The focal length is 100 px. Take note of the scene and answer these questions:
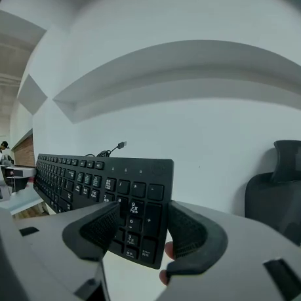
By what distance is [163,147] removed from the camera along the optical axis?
43.1cm

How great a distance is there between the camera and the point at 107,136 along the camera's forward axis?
501 mm

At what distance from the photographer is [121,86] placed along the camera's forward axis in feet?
1.469

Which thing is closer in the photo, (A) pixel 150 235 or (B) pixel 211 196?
(A) pixel 150 235

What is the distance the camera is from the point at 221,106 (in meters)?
0.345

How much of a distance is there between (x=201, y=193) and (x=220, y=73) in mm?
546

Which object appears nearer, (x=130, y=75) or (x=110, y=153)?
(x=130, y=75)

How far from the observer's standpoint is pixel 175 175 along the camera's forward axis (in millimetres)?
429

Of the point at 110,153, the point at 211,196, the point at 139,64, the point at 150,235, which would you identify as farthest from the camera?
the point at 110,153

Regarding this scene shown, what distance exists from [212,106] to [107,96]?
51.1 centimetres

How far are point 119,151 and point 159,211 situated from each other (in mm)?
433

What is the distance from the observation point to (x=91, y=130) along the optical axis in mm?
530

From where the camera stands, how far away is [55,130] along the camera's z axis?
445 mm

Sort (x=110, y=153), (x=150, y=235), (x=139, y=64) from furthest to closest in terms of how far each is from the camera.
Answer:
(x=110, y=153) > (x=139, y=64) > (x=150, y=235)

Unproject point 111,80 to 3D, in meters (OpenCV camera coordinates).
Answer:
(-0.189, -0.346, 0.407)

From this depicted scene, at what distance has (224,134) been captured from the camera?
14.03 inches

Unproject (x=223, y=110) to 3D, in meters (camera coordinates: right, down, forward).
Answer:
(0.301, -0.165, 0.345)

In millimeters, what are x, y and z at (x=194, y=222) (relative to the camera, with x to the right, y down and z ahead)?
(34, 55, 63)

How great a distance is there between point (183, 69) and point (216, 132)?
312 millimetres

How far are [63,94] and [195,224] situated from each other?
2.409 feet

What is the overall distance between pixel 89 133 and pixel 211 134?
2.075 feet

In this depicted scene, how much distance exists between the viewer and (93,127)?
1.714 feet
